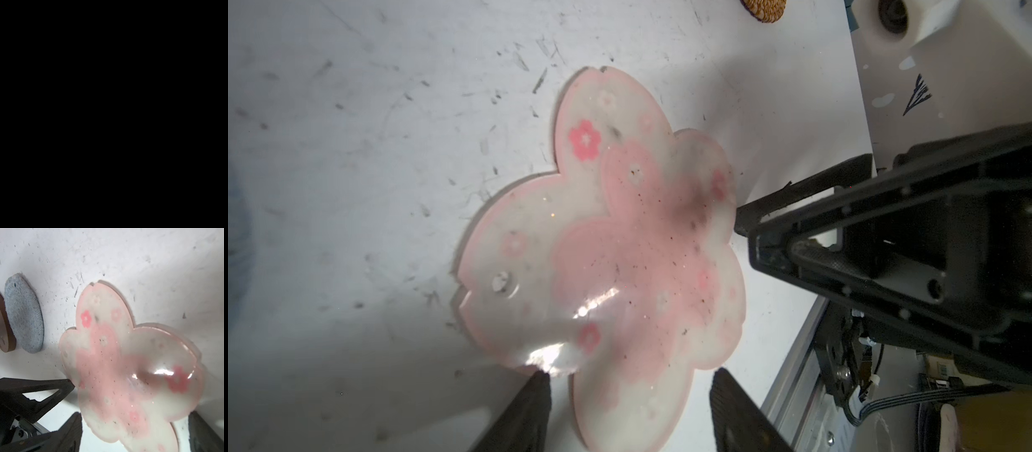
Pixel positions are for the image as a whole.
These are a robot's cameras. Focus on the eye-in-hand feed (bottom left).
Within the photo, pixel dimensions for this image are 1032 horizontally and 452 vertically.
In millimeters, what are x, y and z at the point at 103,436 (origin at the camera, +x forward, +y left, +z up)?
(169, 8, -101)

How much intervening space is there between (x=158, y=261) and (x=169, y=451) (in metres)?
0.128

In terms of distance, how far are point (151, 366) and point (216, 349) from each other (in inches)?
1.72

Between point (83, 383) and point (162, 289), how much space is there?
131 millimetres

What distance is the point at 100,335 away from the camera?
0.131 m

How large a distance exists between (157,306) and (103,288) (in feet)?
0.158

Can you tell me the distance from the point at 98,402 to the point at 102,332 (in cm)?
7.5

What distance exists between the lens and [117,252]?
9.8 cm

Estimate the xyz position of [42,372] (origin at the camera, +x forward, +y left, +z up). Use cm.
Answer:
(24.8, 10.5, -4.7)

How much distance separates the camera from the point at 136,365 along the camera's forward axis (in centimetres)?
11.0

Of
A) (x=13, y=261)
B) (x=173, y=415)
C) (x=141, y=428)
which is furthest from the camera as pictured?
(x=13, y=261)

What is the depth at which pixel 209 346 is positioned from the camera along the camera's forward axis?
0.071 meters

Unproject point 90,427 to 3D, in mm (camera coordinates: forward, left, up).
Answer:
(186, 25, -101)

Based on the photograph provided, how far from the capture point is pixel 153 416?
110 millimetres

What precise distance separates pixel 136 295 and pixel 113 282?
0.022 m

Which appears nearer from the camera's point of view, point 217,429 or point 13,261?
point 217,429

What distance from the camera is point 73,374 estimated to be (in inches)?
7.13

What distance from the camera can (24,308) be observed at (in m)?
0.216

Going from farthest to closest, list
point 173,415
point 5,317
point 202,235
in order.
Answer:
point 5,317 > point 173,415 > point 202,235

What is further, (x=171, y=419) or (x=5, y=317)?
(x=5, y=317)

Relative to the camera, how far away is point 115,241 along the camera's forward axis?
0.097m

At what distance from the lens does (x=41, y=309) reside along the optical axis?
0.198m

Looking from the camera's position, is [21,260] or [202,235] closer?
[202,235]
